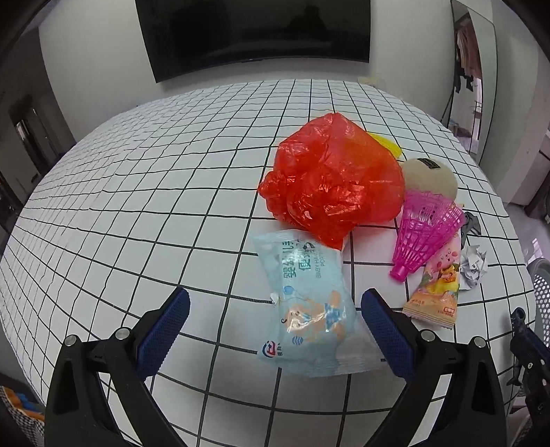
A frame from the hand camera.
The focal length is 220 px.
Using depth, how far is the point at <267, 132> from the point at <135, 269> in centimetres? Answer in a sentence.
They're about 25.7 centimetres apart.
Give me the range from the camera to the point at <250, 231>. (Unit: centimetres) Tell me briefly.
Estimated at 19.0 centimetres.
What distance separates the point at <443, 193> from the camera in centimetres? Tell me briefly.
Close to 15.4 centimetres.
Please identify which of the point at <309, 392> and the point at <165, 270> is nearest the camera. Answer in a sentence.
The point at <309, 392> is closer to the camera.
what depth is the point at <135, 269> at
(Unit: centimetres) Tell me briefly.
17.3 centimetres or so.
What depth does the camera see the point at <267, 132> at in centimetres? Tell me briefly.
30.4 centimetres.
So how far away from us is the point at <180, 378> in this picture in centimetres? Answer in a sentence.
I'd estimate 11.2 centimetres.
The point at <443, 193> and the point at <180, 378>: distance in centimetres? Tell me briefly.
Straight line: 27.0 centimetres.
